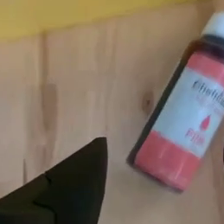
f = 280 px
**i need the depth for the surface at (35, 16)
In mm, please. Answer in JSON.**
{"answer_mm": 175}

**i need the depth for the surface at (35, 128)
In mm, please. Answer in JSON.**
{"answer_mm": 192}

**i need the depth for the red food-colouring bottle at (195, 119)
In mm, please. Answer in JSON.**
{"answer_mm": 129}

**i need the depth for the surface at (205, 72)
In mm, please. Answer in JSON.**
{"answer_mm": 129}

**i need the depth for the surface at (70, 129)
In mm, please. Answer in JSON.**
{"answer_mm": 185}

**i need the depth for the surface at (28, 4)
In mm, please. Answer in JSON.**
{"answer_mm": 159}

